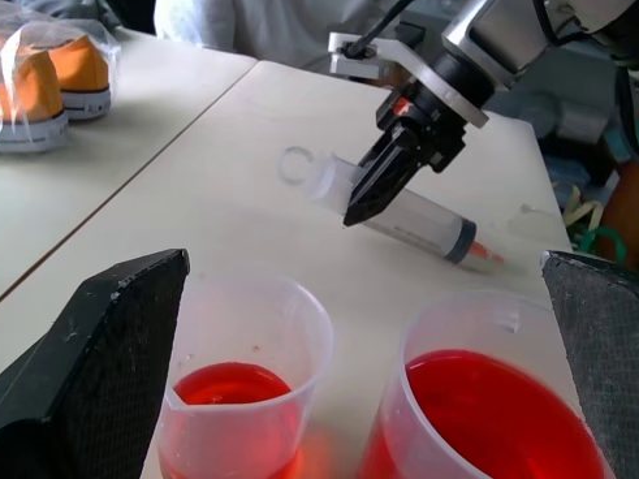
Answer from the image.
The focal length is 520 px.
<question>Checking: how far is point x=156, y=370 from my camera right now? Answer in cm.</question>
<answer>Approximately 8.4 centimeters</answer>
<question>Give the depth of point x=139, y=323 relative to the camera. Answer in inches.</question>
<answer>Approximately 3.0 inches</answer>
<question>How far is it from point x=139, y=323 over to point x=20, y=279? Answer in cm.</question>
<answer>Approximately 30.5 centimeters</answer>
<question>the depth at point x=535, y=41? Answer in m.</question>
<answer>Approximately 0.319 meters</answer>
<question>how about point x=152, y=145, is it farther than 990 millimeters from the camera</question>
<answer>No</answer>
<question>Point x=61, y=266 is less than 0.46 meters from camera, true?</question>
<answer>Yes</answer>
